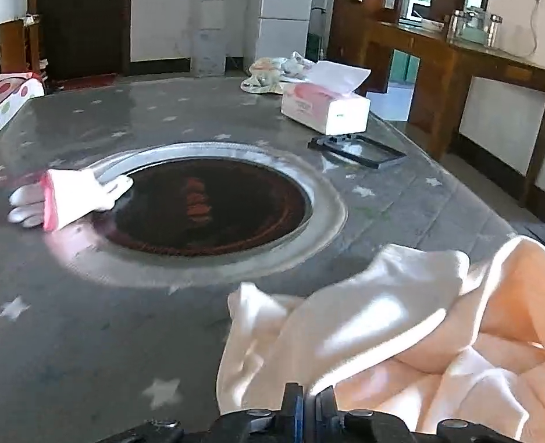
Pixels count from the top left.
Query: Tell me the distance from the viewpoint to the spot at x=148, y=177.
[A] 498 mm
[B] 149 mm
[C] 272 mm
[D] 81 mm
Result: [A]
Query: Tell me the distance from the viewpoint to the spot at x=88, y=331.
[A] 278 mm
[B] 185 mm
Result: [A]
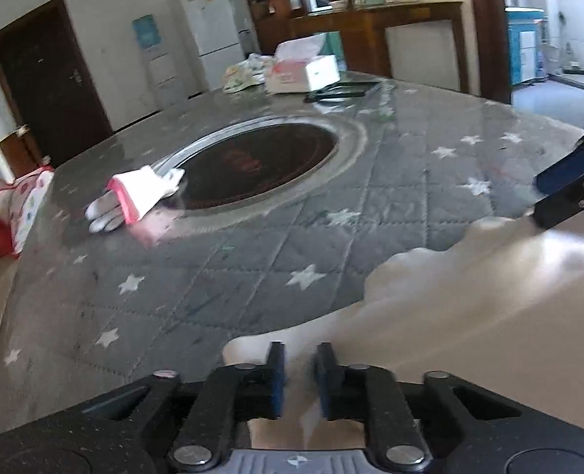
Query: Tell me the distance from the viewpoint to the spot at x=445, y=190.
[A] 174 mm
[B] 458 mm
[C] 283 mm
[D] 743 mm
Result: [C]
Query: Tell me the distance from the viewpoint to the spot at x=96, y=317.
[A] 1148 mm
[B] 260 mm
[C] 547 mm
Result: [B]
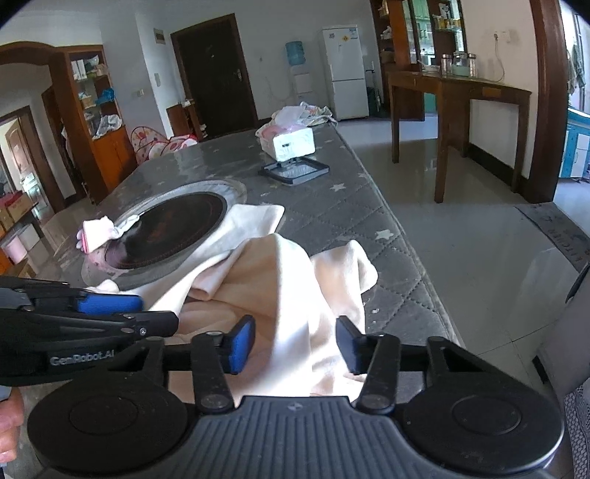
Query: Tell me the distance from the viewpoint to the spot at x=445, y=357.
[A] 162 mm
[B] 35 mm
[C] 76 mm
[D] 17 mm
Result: [C]
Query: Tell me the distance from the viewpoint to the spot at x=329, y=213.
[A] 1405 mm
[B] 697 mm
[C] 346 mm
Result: [C]
